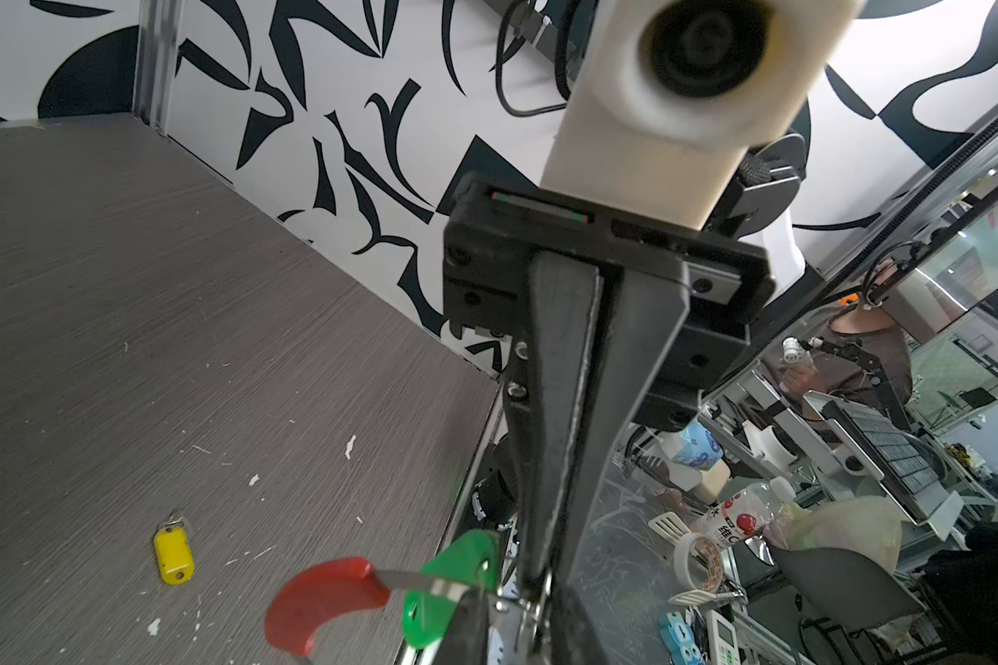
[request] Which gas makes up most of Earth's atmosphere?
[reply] Nitrogen
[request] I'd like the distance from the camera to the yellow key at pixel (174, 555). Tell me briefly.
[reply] Approximately 0.365 m.
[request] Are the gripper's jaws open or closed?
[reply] Closed, or nearly so
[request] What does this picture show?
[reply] A robot gripper is seen up close above a grey wood-grain surface with small colourful tagged items, beside a black-and-white patterned wall and a cluttered workspace.
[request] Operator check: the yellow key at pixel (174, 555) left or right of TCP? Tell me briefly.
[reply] Left, judging by the image.
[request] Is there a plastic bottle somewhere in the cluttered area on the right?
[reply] Yes, there is.
